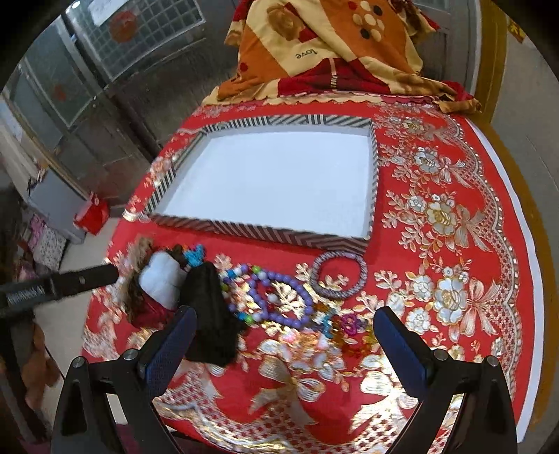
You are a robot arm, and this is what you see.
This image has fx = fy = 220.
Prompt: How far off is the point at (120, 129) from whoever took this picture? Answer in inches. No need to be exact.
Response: Roughly 33 inches.

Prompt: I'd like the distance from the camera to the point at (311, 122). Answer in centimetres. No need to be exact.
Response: Roughly 32 centimetres.

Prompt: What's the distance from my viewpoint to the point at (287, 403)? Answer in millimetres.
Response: Roughly 173 millimetres.

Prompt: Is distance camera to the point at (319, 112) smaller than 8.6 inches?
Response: No.

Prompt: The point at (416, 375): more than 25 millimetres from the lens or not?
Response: Yes.

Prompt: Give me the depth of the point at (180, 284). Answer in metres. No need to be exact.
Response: Roughly 0.20 metres.

